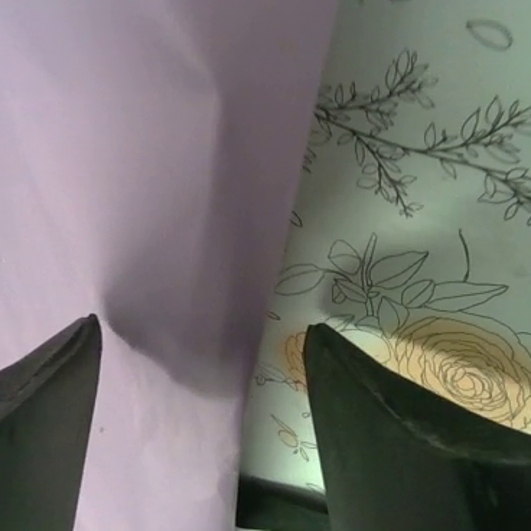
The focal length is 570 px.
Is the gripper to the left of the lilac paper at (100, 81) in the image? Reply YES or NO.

NO

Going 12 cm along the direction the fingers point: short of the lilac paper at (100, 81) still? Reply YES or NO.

NO

